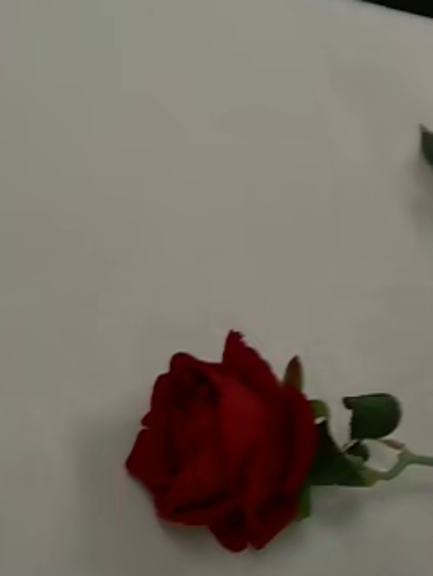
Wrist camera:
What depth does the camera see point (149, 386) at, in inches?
14 inches
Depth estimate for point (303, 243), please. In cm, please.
46 centimetres
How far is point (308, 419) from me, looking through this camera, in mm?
295 millimetres
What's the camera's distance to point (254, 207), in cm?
46 centimetres
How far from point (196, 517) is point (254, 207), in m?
0.22 metres
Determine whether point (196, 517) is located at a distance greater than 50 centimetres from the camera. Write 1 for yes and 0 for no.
0
